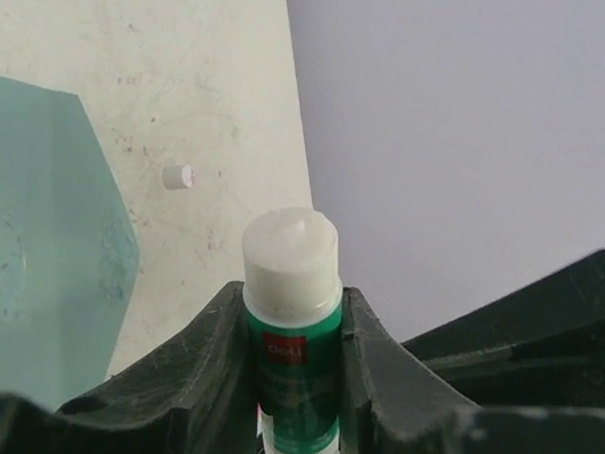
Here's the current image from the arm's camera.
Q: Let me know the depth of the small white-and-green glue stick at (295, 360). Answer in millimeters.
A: 114
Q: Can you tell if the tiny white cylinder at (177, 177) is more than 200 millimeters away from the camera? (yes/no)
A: Yes
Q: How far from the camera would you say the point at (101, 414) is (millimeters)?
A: 69
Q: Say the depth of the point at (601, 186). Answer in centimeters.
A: 70.6
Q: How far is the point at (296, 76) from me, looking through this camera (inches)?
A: 31.9
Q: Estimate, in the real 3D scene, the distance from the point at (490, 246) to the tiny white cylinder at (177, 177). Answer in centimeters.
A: 46.1
